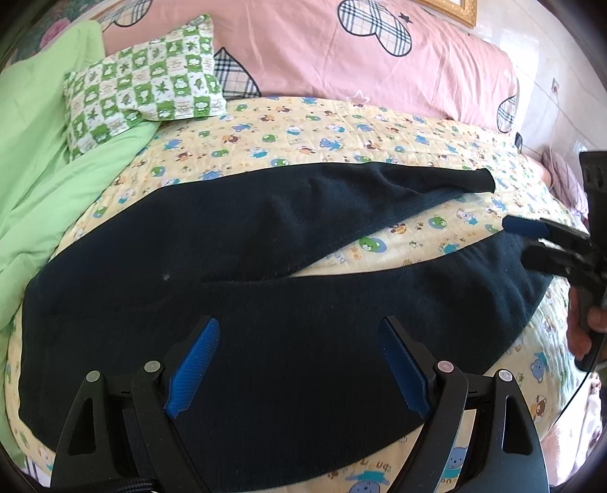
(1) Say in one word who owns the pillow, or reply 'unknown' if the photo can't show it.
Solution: Unknown
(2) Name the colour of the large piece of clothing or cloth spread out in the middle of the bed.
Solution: Black or very dark navy
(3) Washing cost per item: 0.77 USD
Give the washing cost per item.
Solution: 0.77 USD
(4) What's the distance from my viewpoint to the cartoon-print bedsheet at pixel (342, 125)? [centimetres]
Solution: 39.6
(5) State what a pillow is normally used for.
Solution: Resting the head on
